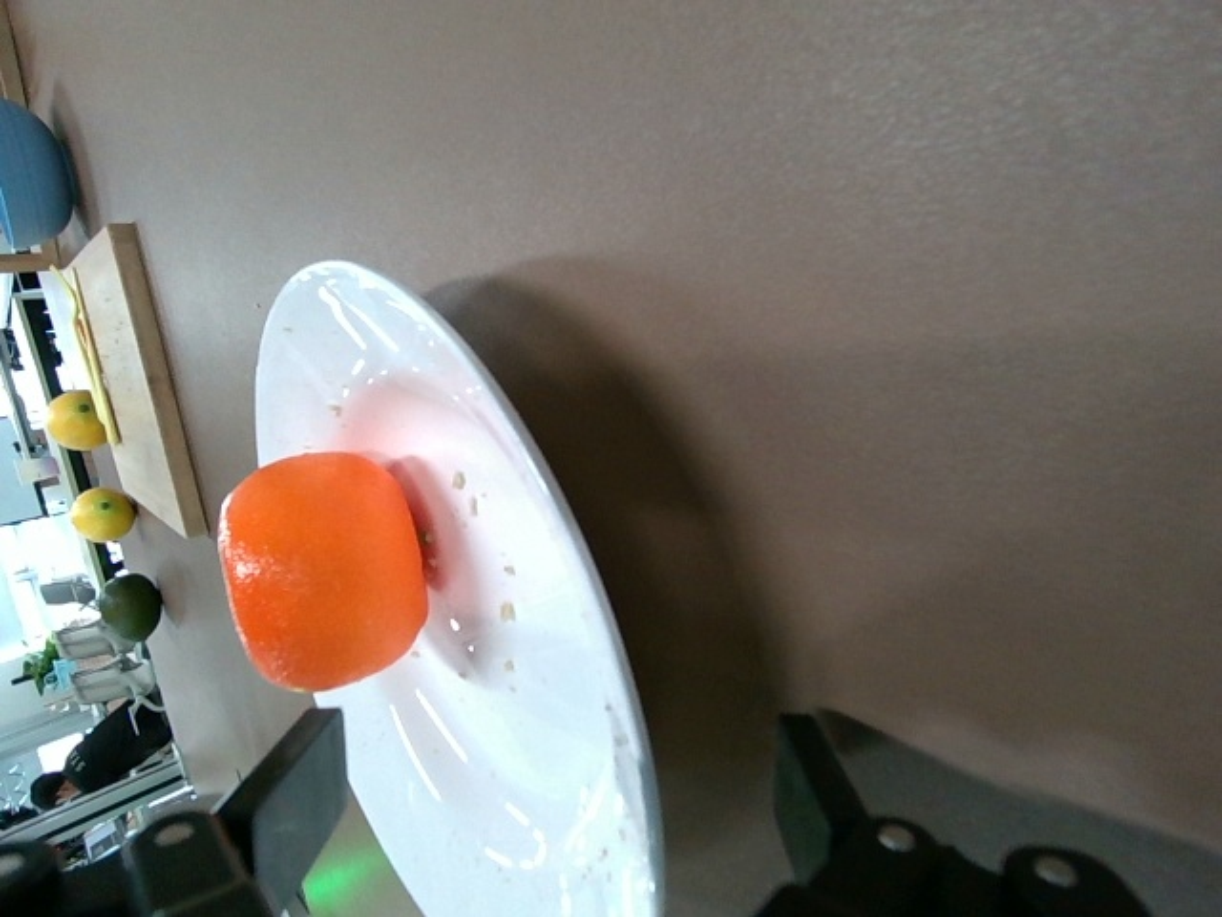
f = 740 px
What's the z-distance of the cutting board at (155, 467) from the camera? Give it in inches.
Around 23.2 inches
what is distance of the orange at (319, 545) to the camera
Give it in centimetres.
Around 20.6 centimetres
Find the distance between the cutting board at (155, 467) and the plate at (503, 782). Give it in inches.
Around 19.7 inches
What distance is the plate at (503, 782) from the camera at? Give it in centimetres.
Around 23.0 centimetres
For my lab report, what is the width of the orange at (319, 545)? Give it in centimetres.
Around 5.5 centimetres
